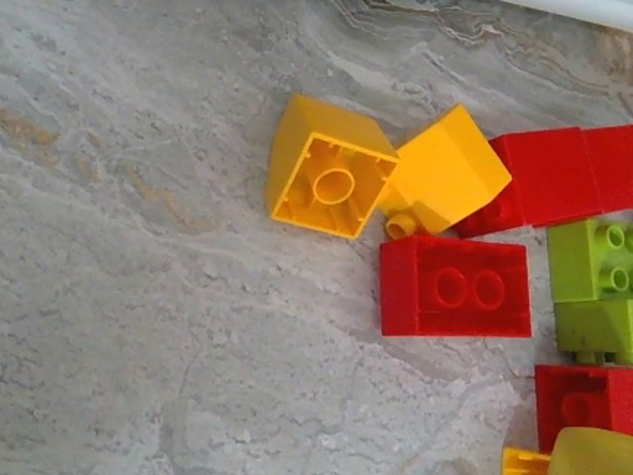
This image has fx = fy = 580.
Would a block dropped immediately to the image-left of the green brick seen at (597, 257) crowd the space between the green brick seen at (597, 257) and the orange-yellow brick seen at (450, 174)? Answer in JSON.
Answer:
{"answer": "yes"}
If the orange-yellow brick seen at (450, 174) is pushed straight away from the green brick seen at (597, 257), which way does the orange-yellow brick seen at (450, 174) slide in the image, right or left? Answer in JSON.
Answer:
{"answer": "left"}
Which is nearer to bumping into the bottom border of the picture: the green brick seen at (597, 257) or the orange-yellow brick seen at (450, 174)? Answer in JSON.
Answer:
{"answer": "the green brick"}
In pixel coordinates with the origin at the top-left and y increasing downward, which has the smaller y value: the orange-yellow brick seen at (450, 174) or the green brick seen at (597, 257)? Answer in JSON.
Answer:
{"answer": "the orange-yellow brick"}
